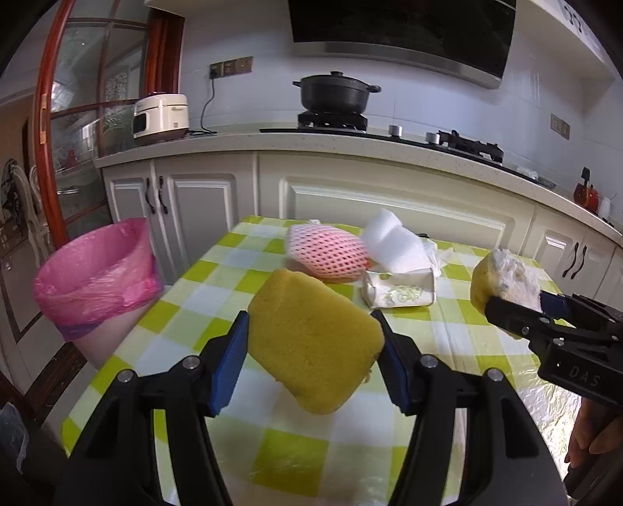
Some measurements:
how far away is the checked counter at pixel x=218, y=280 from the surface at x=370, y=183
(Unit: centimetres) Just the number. 37.6
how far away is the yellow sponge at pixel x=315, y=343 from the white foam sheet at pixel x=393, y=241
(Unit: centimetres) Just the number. 26.1
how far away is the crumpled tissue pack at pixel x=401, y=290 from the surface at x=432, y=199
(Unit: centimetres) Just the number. 30.8
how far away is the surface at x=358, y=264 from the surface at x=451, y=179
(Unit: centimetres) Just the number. 32.4
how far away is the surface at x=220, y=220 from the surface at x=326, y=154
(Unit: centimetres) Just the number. 35.7
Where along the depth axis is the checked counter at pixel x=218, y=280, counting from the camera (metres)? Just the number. 0.351
